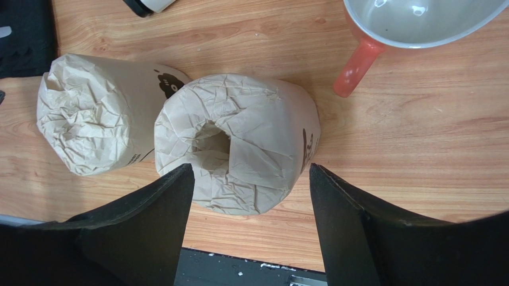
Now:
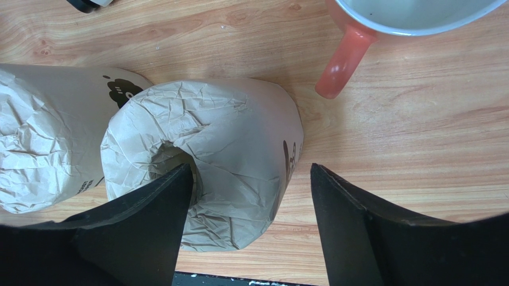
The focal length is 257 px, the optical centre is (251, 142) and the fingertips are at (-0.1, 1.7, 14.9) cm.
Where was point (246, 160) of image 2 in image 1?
[272, 138]
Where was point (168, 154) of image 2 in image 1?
[207, 133]
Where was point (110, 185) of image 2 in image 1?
[158, 155]
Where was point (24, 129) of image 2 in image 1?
[98, 106]
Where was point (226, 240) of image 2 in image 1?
[250, 205]
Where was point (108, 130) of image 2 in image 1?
[163, 110]
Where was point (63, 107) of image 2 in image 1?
[126, 91]
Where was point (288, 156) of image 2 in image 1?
[306, 142]
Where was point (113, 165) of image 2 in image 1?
[163, 139]
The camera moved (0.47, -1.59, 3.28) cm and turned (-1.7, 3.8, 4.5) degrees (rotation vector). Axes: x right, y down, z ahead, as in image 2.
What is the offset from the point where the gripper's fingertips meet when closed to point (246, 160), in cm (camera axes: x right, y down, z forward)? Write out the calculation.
Match in image 1: (272, 138)
Lens distortion: small
Corrected for the turn = (272, 138) rotated by (1.7, -3.8, -4.5) degrees = (254, 129)
Parallax in y = 129 − 160 = -31 px
Pixels from centre = 129 − 142 = -13 px
Depth = (focal length × move down − pixels from centre × move ahead) / parallax = (257 × (-1.59) − (-13) × 3.28) / (-31) = (-408.63 − (-42.64)) / (-31) = -365.99 / (-31) = 11.8 cm
Right of the camera = (x − centre x) × depth / focal length = (246 − 251) × 11.8 / 257 = -0.2 cm
Down from the camera = (y − centre y) × depth / focal length = (160 − 142) × 11.8 / 257 = 0.8 cm
Offset = (right, down, depth) − fingertips = (-0.2, 0.8, 11.8) − (-0.1, 1.7, 14.9) = (-0.1, -0.9, -3.1) cm
Between the fingers? no
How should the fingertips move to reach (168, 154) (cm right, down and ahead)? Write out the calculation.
Match in image 1: (207, 133)
Lens distortion: small
Corrected for the turn = (207, 133) rotated by (1.7, -3.8, -4.5) degrees = (188, 129)
Parallax in y = 129 − 154 = -25 px
Pixels from centre = 129 − 142 = -13 px
Depth = (focal length × move down − pixels from centre × move ahead) / parallax = (257 × (-1.59) − (-13) × 3.28) / (-25) = (-408.63 − (-42.64)) / (-25) = -365.99 / (-25) = 14.6 cm
Right of the camera = (x − centre x) × depth / focal length = (168 − 251) × 14.6 / 257 = -4.7 cm
Down from the camera = (y − centre y) × depth / focal length = (154 − 142) × 14.6 / 257 = 0.7 cm
Offset = (right, down, depth) − fingertips = (-4.7, 0.7, 14.6) − (-0.1, 1.7, 14.9) = (-4.6, -1.0, -0.3) cm
Between the fingers? maybe
